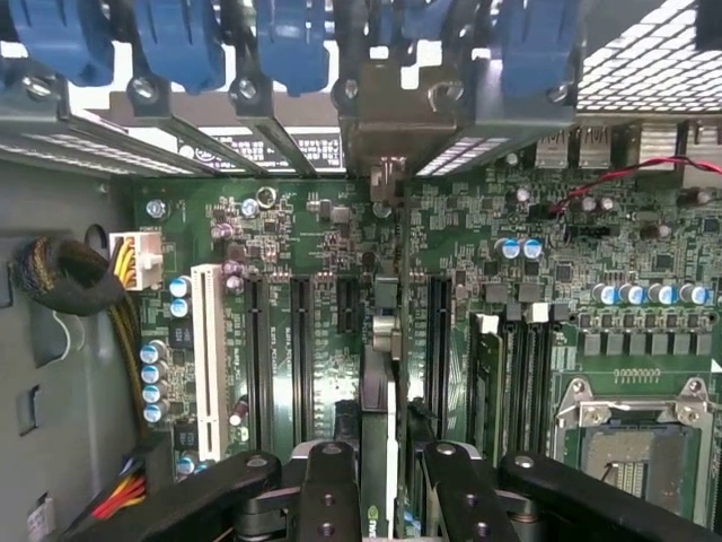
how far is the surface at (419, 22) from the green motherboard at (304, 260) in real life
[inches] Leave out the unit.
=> 5.2
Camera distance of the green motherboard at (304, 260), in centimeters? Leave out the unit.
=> 19.9
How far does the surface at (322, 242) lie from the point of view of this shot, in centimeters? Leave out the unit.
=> 19.9
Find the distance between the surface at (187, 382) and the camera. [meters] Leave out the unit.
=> 0.203
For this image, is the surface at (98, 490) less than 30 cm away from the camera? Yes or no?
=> yes
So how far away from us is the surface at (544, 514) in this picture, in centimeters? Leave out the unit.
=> 9.2
